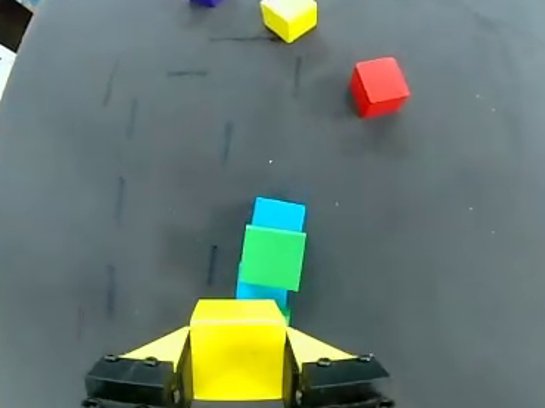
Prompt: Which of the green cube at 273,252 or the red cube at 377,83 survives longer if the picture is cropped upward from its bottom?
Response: the red cube

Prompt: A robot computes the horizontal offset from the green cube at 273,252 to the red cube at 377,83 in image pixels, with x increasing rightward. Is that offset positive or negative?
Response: positive

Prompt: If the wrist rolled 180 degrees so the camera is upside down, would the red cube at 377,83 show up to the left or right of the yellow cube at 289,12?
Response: left

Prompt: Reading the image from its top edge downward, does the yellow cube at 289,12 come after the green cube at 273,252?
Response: no

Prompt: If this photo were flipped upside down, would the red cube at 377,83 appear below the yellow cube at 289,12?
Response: no

